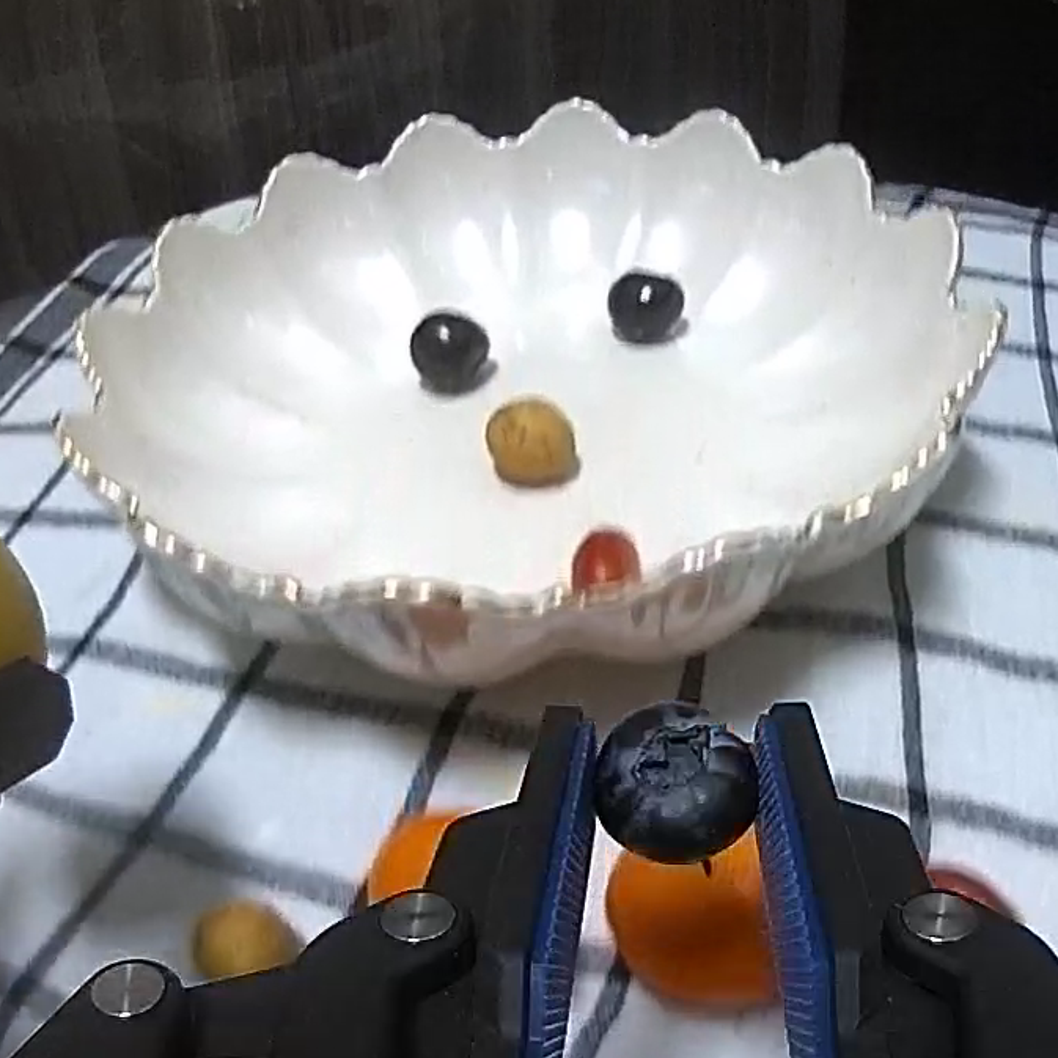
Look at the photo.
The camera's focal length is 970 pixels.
Does the part of the bowl at (283, 365) fall inside the left half of the frame?

yes

After mirroring the image top-to-bottom, is the bowl at (283, 365) on the right or left side?

left

